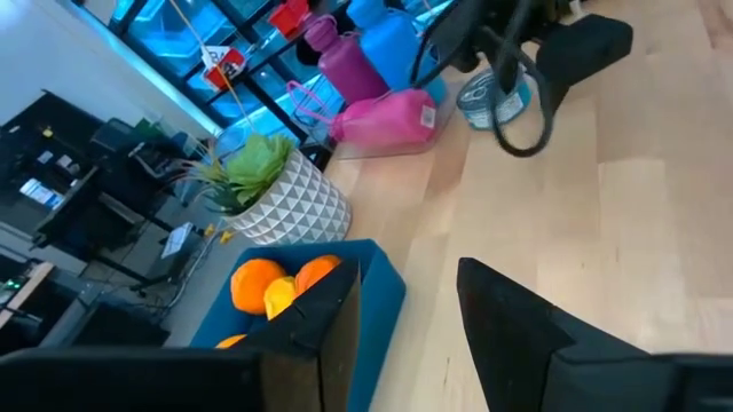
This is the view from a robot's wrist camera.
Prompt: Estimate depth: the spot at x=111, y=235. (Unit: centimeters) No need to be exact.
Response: 327 cm

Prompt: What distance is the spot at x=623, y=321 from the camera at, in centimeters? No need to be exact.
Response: 26 cm

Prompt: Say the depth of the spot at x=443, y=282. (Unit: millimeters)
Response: 366 mm

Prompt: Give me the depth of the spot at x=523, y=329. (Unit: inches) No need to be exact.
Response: 3 in

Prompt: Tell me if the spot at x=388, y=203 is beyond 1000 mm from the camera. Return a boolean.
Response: False

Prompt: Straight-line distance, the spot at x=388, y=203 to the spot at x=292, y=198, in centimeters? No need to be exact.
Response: 13 cm

